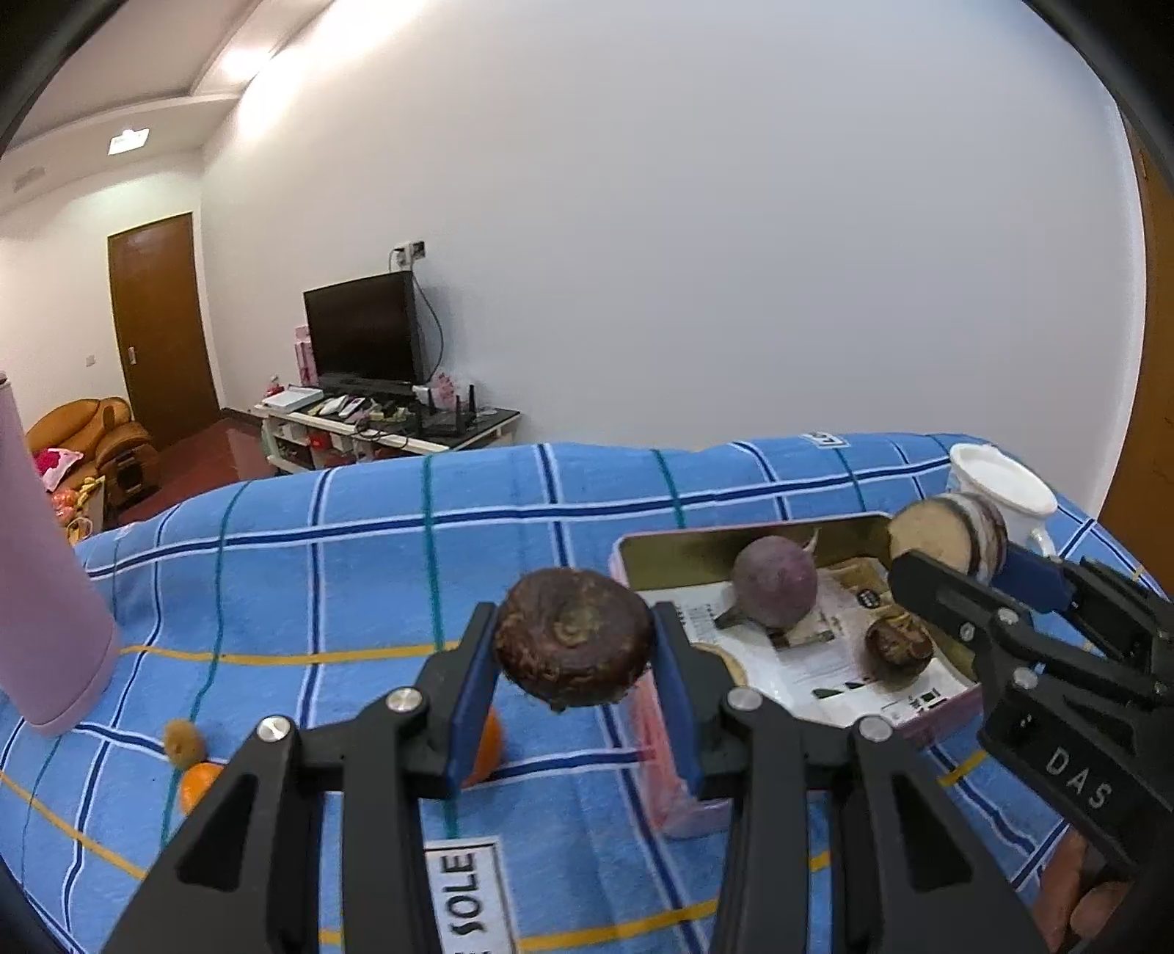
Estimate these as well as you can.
Before I do anything, I need to know how wide the dark brown round fruit seen at (574, 648) is. Write numbers in words. -> four centimetres
What's the distance between the pink tin box seen at (665, 778) and the purple round fruit seen at (775, 591)? Write numbers in words. -> twelve centimetres
As seen in the photo, which lies farther from the camera: the dark brown round fruit seen at (574, 648) or the pink tin box? -> the pink tin box
